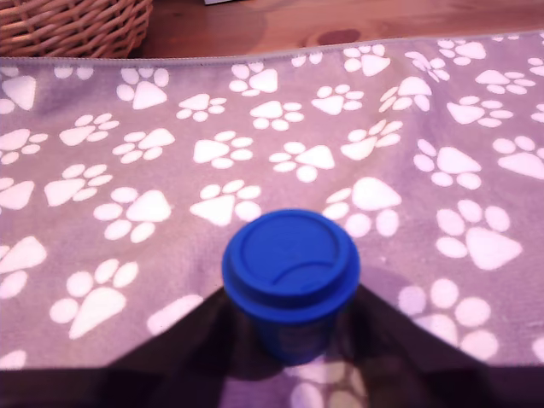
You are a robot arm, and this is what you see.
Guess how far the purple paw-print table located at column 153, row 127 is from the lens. 232 millimeters
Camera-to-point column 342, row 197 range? 170 millimeters
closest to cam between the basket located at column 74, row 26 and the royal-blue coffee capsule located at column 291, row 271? the royal-blue coffee capsule
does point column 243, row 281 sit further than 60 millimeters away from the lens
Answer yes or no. yes
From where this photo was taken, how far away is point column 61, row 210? 184 millimeters
